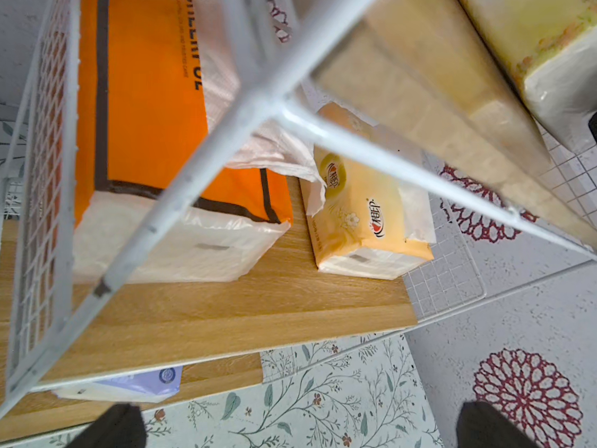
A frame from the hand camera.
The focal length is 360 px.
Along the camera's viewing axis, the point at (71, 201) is 0.117 m out.
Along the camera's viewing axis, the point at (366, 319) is 0.286 m out.
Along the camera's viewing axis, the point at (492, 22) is 0.184 m out.
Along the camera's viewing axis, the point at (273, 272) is 0.246 m out.
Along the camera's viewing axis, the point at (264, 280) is 0.238 m out.
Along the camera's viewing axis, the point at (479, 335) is 0.697 m out.
